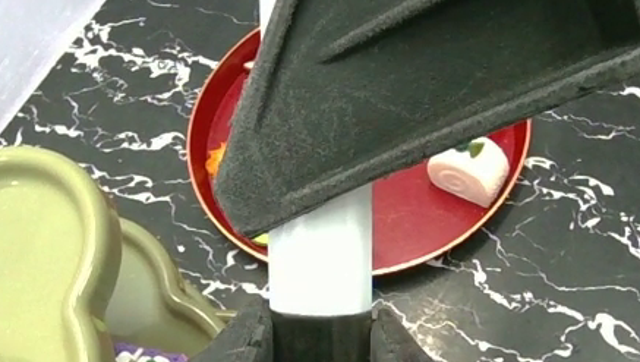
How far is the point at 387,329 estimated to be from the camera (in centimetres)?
12.1

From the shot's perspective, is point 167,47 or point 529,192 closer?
point 529,192

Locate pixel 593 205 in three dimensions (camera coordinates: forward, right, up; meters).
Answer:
(0.512, 0.224, -0.021)

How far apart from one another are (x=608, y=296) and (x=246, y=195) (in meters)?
0.43

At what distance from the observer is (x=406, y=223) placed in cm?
52.8

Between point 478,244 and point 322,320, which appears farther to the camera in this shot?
point 478,244

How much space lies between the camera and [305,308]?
125 mm

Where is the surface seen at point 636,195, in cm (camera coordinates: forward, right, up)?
(51.0, 25.8, -1.2)

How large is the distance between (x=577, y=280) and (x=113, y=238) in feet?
1.18

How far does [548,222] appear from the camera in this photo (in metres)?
0.51

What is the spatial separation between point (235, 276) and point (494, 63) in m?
0.45

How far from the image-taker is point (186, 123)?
0.63 meters

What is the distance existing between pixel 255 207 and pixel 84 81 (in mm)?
620

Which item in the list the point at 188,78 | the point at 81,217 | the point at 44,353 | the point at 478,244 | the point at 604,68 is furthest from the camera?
the point at 188,78

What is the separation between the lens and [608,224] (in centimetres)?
50.1

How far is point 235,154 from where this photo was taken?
11.8 centimetres

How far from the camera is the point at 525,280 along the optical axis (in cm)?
48.8

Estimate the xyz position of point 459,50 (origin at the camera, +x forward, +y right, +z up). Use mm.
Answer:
(108, 23, 22)

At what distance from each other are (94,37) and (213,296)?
0.35m

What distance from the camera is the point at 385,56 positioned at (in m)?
0.11

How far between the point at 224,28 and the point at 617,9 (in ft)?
2.04

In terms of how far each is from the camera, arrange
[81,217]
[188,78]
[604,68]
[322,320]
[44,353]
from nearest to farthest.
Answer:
[604,68] < [322,320] < [44,353] < [81,217] < [188,78]
